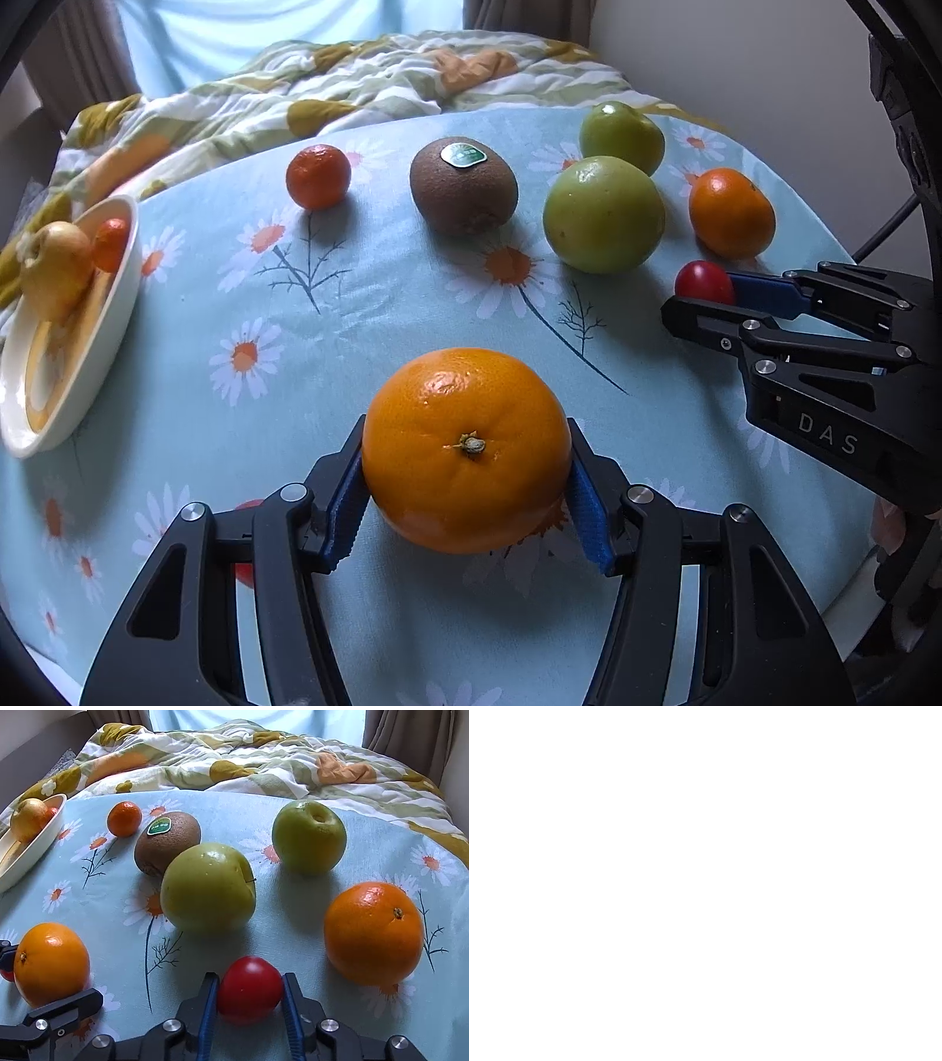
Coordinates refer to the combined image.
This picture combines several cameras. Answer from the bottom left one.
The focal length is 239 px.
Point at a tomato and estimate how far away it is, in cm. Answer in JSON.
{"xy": [250, 990], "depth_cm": 10.6}
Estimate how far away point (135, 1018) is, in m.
0.12
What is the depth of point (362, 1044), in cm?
7.2
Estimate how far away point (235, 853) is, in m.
0.12
